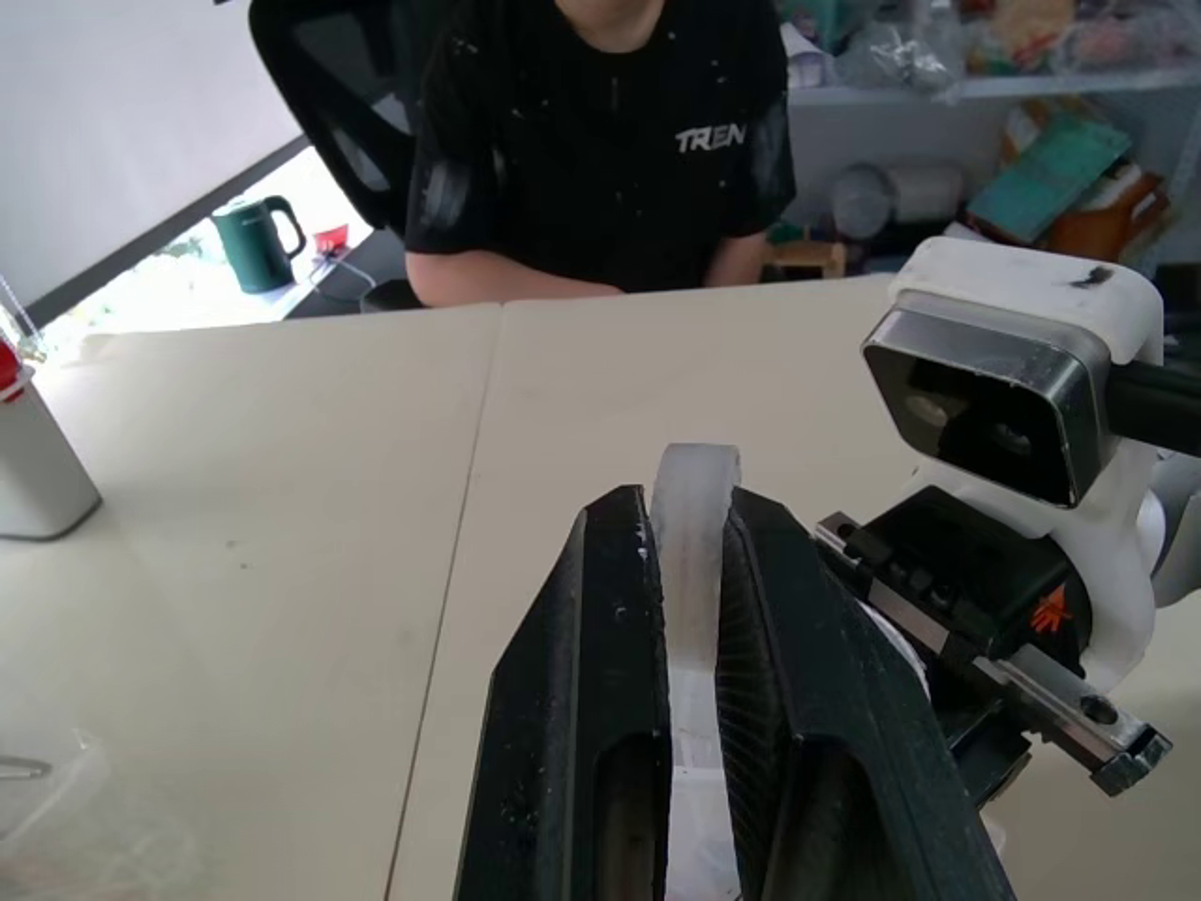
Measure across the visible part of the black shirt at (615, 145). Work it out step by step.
True span ≈ 41.8 cm
Edges: (419, 145), (787, 145)
Apparent span = 787 - 419 = 368 px
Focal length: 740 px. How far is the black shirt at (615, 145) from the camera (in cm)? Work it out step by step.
Depth = focal length · true span / apparent span = 740 · 41.8 / 368 = 84.1 cm
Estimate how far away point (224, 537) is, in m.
0.42
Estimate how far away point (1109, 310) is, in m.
0.13
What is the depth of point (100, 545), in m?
0.42
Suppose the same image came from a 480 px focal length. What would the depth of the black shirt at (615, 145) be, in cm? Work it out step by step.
Depth = focal length · true span / apparent span = 480 · 41.8 / 368 = 54.5 cm
